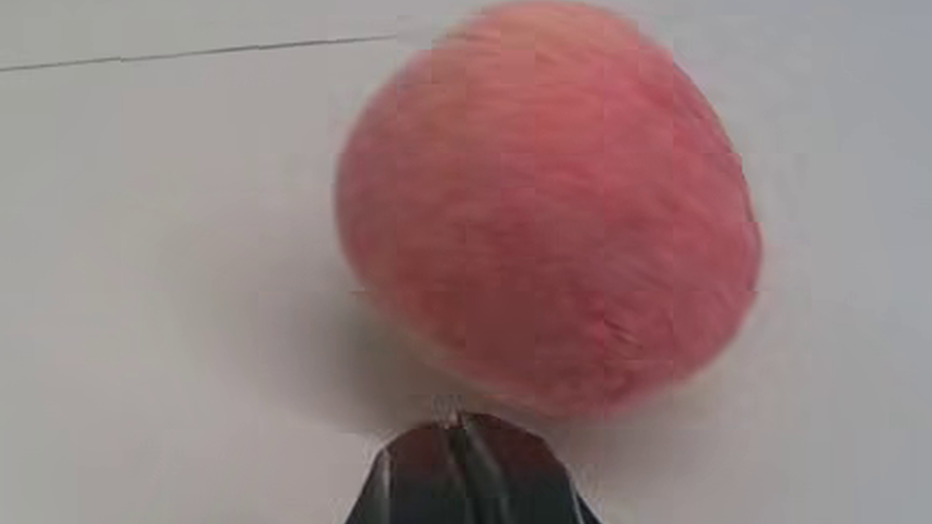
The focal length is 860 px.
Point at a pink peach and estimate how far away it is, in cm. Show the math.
Position in the image: (549, 201)
Edge pixels: (419, 56), (687, 377)
Span in the image = sqrt((687 - 419)**2 + (377 - 56)**2) = 418 px
Actual span ~ 6.1 cm
Distance from the camera = focal length * actual span / span in the image = 860 * 6.1 / 418 = 12.6 cm
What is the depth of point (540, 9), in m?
0.124
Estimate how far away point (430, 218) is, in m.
0.121
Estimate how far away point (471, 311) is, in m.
0.123
